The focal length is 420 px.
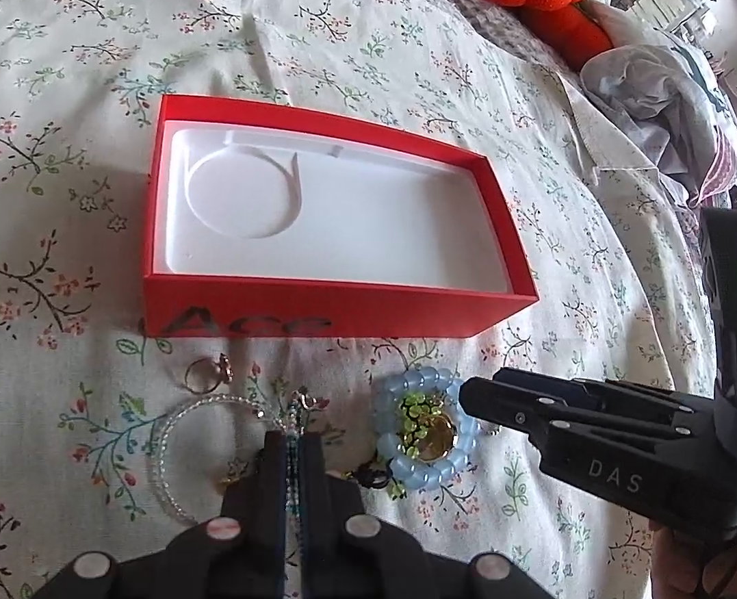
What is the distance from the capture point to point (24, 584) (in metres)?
0.09

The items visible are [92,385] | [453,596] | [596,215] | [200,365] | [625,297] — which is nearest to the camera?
[453,596]

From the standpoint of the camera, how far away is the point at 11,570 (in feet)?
0.29

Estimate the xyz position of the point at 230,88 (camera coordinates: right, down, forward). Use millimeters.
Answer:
(-81, -137, 235)

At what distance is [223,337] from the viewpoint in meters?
0.18

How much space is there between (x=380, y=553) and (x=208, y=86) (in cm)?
26.5

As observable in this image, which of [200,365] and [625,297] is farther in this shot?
[625,297]

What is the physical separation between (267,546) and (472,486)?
165mm

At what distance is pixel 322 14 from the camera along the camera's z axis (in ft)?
1.12

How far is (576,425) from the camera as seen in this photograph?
0.449 ft

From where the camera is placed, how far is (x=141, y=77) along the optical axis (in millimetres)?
206

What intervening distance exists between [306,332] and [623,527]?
30.3cm

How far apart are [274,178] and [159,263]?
0.07 m

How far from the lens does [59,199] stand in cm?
15.5

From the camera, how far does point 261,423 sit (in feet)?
0.56

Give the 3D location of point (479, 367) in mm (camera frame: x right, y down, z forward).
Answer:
(67, 39, 242)

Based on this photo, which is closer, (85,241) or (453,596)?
(453,596)
